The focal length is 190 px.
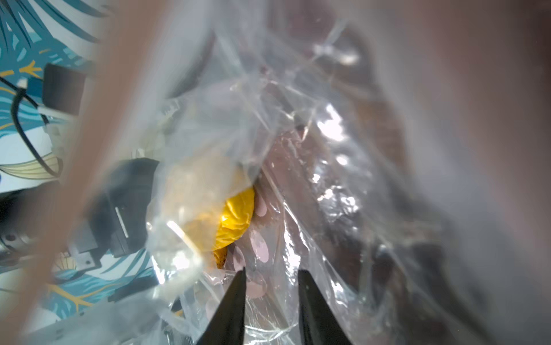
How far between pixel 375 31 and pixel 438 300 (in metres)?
0.08

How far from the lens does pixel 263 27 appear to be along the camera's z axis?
0.11 meters

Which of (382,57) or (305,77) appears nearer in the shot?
(382,57)

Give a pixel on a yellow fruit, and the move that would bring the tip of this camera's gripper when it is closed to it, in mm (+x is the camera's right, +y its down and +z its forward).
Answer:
(235, 218), offset (-25, -19, 38)

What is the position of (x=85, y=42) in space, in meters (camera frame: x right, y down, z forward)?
(-0.450, -0.288, 0.470)

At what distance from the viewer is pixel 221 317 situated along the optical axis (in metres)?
0.07

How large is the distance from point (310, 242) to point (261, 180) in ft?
0.17

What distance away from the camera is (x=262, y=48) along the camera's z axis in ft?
0.37

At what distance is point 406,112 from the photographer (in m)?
0.06

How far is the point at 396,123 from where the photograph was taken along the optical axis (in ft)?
0.21

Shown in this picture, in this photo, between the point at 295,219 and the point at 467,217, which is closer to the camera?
the point at 467,217

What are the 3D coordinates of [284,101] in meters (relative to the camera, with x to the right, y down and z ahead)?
(0.008, -0.035, 0.106)

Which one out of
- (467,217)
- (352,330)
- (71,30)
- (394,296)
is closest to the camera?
(467,217)

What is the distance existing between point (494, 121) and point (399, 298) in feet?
0.20

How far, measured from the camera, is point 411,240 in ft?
0.22

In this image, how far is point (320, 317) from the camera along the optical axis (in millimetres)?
66

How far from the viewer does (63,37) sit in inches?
17.58

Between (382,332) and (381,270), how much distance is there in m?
0.03
